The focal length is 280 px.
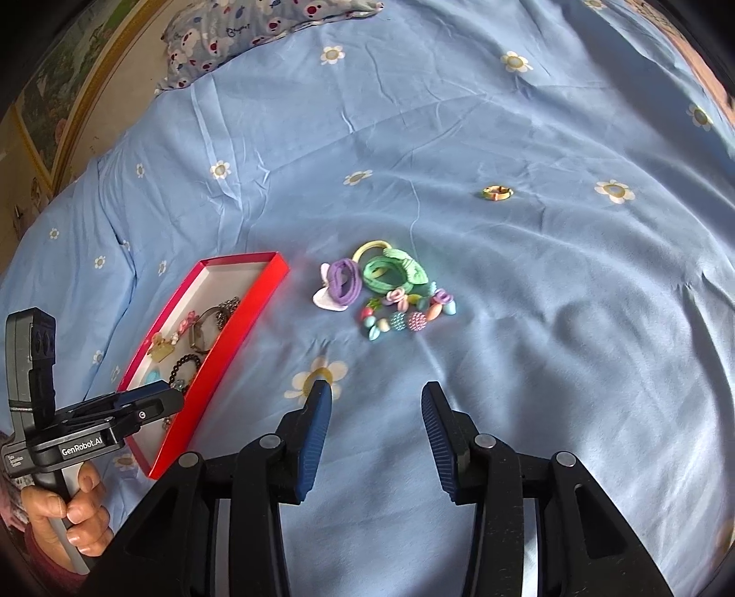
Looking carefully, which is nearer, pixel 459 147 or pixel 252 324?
pixel 252 324

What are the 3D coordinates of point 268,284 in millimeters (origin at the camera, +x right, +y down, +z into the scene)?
(-116, -34, 295)

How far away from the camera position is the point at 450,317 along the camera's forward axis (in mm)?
182

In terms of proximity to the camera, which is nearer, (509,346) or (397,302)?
(509,346)

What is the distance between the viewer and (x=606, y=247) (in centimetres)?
14.9

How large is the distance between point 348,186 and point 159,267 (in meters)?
0.605

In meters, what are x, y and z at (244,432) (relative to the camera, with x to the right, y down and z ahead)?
(-0.099, 0.090, 0.188)

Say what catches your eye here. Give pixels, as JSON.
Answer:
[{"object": "patterned pillow", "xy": [239, 32]}, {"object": "ring", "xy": [496, 193]}]

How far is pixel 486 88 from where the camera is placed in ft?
0.998

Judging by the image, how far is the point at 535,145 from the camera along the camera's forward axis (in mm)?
270

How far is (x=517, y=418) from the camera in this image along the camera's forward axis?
0.124 m

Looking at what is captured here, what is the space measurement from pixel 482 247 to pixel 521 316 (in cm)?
5.9

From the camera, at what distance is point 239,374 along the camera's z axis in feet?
0.776

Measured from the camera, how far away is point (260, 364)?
23.4cm

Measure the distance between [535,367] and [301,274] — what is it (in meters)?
0.241

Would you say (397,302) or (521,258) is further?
(397,302)

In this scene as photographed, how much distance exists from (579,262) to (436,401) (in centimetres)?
14.1

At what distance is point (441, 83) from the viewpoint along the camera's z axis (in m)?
0.328
